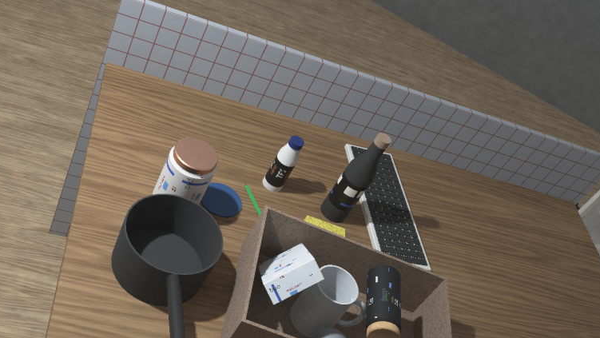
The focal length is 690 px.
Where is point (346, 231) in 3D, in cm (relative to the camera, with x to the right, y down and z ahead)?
(9.9, 13.4, 147.5)

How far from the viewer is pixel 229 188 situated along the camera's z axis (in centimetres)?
140.8

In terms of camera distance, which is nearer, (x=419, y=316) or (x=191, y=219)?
(x=191, y=219)

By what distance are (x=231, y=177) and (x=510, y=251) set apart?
0.725 meters

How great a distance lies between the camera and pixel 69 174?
1755 millimetres

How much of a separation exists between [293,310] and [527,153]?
900 millimetres

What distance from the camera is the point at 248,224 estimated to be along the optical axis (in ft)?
4.480

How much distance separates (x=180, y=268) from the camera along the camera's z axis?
1214 millimetres

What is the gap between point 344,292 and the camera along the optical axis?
4.062 feet

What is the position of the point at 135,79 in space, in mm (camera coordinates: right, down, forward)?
(-366, -199, 1526)

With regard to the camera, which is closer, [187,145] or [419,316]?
[187,145]

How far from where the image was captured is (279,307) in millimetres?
1250

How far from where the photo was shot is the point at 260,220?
4.036ft

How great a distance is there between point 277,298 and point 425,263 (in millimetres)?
495

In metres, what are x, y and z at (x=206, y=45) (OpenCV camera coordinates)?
(-0.206, -0.272, 1.516)

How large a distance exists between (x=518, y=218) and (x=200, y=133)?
867mm

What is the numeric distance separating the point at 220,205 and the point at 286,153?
171 millimetres

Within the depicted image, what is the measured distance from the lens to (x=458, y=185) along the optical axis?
178.2 centimetres

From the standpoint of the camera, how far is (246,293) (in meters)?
1.093

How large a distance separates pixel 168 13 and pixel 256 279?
1.956 ft
